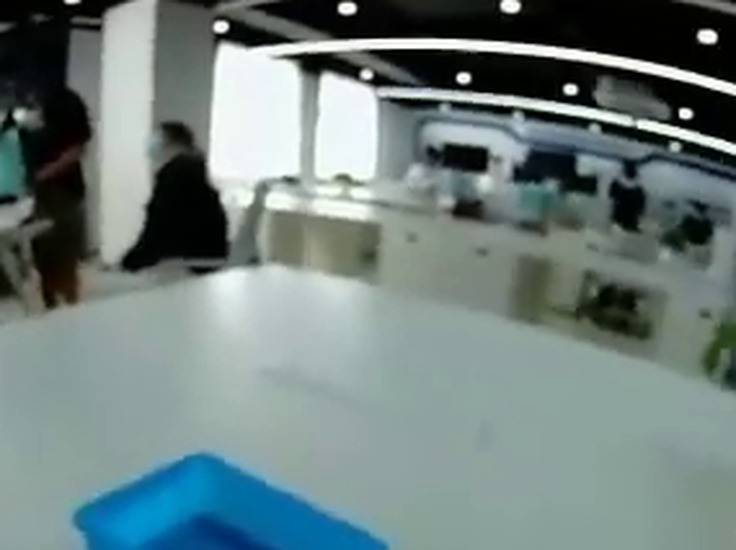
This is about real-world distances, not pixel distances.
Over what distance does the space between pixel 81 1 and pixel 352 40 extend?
8.127ft

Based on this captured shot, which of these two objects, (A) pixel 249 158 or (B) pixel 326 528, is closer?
(B) pixel 326 528

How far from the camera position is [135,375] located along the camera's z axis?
61.9cm

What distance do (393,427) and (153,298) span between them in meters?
0.58

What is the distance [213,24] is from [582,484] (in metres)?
4.39

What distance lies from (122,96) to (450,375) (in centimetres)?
378.3

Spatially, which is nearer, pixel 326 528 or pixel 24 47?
pixel 326 528

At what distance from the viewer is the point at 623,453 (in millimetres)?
597

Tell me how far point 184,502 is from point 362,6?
484.5 cm

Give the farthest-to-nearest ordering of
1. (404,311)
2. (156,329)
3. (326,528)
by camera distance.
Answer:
(404,311)
(156,329)
(326,528)

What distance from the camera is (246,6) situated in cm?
419.1

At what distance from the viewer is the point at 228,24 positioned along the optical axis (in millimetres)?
4544

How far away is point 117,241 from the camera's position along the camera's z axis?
3819mm

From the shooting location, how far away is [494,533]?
0.41 metres

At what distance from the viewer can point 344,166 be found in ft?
17.60

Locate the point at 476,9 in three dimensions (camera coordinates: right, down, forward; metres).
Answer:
(0.978, -2.270, 4.200)

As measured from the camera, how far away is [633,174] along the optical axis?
4827mm

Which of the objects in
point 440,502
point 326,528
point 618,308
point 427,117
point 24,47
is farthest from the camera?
point 427,117

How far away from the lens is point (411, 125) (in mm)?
5635

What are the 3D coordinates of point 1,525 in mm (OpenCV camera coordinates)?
(-275, 181, 312)

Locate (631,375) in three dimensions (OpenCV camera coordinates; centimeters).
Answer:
(48.2, 15.7, 90.1)

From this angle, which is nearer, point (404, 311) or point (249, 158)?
point (404, 311)

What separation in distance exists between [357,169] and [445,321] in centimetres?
451.1
